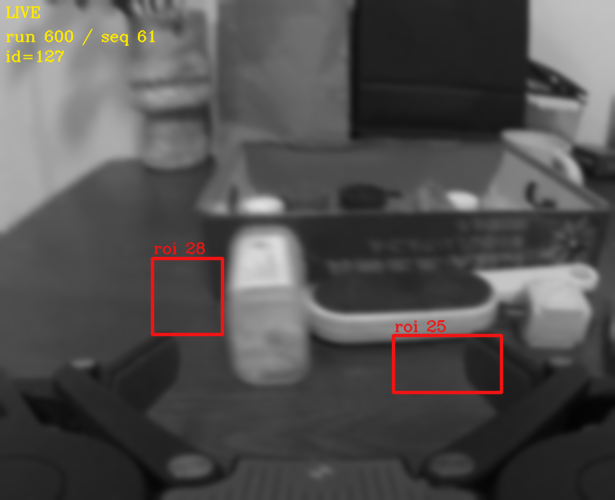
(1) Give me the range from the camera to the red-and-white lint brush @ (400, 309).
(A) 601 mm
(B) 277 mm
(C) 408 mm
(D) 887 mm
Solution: (B) 277 mm
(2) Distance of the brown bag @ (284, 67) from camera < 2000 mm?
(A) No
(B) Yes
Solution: (B) Yes
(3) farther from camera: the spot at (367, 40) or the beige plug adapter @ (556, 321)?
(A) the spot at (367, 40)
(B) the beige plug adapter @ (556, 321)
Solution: (A) the spot at (367, 40)
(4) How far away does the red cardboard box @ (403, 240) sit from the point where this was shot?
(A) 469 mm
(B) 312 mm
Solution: (B) 312 mm
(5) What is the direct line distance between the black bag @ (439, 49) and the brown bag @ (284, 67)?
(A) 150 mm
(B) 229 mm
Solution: (B) 229 mm
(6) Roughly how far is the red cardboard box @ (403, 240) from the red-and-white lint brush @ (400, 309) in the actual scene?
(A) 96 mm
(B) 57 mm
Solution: (B) 57 mm
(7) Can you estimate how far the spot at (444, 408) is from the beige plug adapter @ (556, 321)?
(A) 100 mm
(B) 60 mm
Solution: (A) 100 mm
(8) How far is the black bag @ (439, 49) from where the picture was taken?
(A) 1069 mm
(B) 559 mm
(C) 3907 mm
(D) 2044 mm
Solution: (B) 559 mm
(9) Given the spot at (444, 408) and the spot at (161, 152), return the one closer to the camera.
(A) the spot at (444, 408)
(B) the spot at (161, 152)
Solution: (A) the spot at (444, 408)
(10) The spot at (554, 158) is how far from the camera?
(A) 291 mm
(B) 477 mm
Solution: (B) 477 mm
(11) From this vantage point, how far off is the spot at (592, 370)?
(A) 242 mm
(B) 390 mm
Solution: (A) 242 mm
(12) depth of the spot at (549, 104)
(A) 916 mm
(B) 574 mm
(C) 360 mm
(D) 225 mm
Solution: (B) 574 mm
